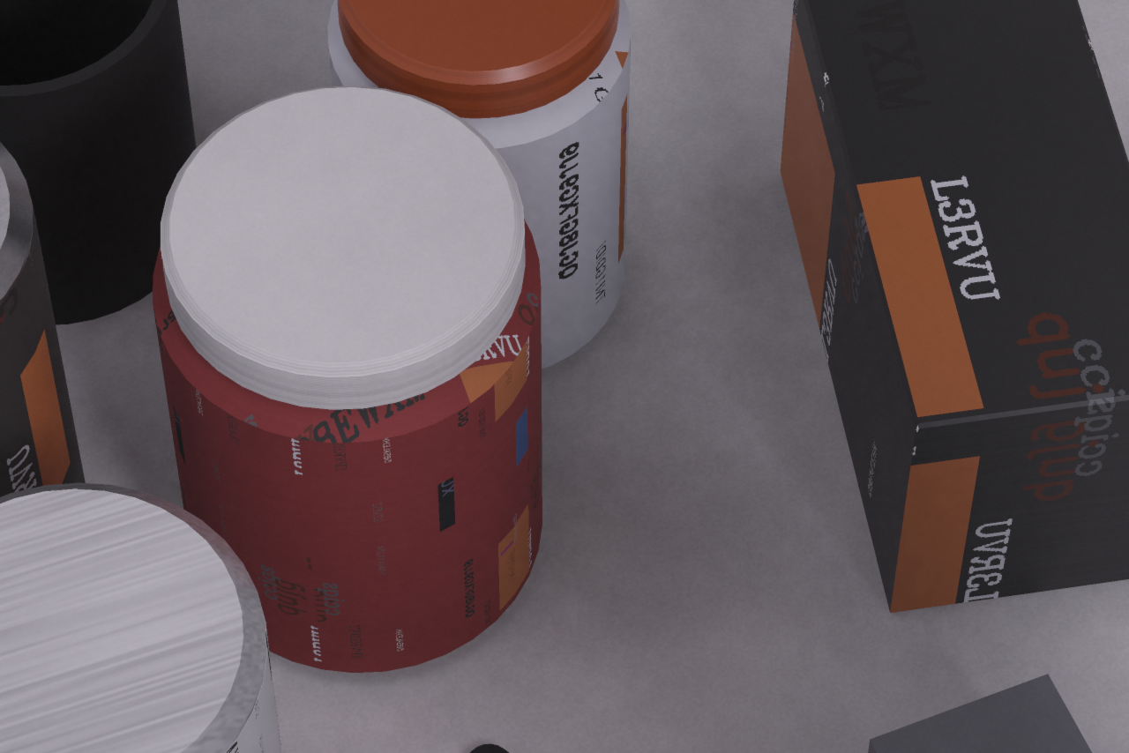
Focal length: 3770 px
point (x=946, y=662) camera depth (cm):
81.7
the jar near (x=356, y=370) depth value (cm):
72.2
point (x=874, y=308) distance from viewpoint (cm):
79.2
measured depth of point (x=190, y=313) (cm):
73.0
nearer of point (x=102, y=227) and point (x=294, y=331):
point (x=294, y=331)
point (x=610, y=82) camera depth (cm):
79.2
